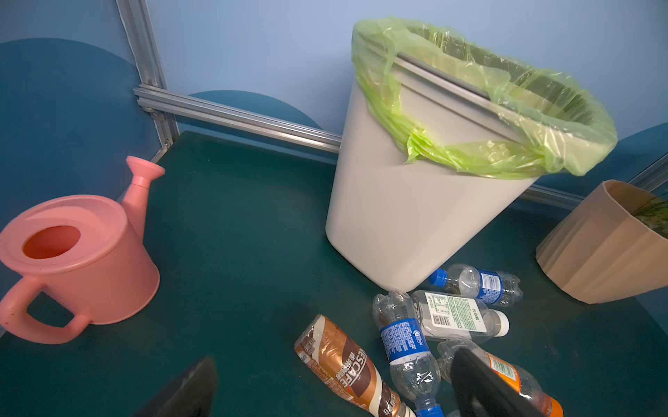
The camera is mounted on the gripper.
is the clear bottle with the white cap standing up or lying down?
It's lying down on its side.

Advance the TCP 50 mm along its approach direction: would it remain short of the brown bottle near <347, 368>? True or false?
true

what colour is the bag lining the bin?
light green

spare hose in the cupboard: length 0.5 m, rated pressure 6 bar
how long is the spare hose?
0.5 m

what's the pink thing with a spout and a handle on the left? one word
Can

